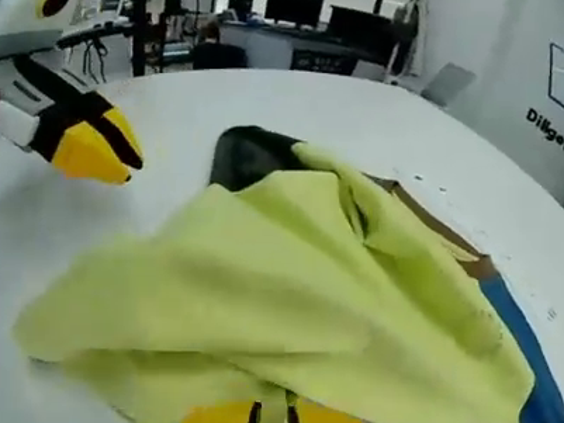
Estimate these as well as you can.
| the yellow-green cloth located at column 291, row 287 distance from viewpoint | 0.138 metres |
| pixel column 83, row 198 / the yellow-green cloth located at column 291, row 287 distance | 0.189 metres |
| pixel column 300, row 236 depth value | 0.178 metres |
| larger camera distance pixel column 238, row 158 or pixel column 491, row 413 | pixel column 238, row 158 |
